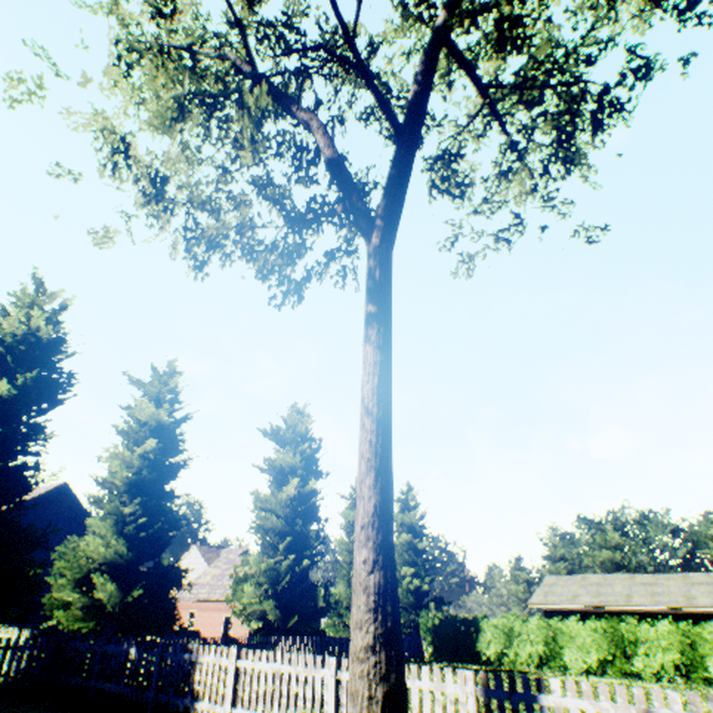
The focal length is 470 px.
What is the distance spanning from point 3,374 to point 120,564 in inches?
313

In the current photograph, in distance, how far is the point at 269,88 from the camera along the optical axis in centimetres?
1176

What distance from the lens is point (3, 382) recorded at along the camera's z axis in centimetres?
1295

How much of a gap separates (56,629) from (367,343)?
124ft

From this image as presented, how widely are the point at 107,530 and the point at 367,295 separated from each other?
1544 cm

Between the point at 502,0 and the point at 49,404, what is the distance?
1705 centimetres

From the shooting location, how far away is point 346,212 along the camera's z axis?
10.9m

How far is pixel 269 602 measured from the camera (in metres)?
23.1

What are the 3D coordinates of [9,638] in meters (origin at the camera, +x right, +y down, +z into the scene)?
(-8.88, 7.21, 11.14)

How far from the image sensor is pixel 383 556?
6.64 m

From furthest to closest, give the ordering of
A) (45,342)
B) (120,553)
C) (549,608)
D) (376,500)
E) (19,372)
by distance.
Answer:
(549,608) > (120,553) > (45,342) > (19,372) > (376,500)

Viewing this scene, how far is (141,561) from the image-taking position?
17043mm

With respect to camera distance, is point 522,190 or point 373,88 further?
point 522,190

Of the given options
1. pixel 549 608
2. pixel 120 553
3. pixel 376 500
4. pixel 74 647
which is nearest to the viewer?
pixel 376 500

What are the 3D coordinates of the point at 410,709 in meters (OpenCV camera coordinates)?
(1.38, 9.38, 12.38)

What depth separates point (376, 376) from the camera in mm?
7872

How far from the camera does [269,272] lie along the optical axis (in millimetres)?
11217

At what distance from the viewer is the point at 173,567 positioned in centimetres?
1882

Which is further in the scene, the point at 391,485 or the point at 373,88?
the point at 373,88

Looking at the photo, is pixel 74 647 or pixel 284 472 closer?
pixel 74 647

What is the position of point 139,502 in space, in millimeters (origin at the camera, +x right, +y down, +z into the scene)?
(-8437, 5665, 17478)

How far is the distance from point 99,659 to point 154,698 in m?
2.53

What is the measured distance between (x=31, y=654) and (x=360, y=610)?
35.9ft
